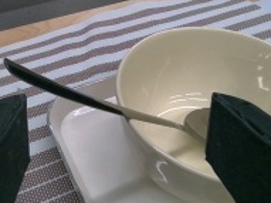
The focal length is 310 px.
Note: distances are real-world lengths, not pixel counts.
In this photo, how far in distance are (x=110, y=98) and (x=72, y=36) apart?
10.3 centimetres

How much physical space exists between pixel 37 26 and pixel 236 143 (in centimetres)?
31.7

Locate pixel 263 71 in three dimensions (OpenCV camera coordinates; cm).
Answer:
(8.4, -2.0, 22.1)

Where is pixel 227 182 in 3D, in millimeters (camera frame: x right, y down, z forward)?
(27, 24, 97)

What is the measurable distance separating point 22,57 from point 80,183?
0.156 m

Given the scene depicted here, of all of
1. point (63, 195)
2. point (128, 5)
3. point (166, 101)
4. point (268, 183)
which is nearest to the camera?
point (268, 183)

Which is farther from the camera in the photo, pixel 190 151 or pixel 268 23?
pixel 268 23

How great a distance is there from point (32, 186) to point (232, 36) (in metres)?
0.170

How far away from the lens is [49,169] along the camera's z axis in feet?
0.683

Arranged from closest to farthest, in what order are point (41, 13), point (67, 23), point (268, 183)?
point (268, 183)
point (67, 23)
point (41, 13)

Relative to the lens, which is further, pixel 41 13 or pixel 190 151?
pixel 41 13

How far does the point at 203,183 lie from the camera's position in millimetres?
151

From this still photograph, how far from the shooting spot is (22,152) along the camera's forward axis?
0.089m

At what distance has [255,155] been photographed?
0.273 ft

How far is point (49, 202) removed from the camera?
0.632 ft

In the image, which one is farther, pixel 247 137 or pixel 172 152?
pixel 172 152

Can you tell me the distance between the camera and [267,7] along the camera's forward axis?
38.9 cm

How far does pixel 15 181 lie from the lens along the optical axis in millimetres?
82

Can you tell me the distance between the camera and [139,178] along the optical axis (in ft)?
0.697

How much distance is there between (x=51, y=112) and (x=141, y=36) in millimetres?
146

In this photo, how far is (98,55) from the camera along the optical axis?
0.297 m

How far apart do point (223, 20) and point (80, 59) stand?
17.1 centimetres

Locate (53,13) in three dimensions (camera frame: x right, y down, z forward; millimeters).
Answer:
(-399, -426, 1441)
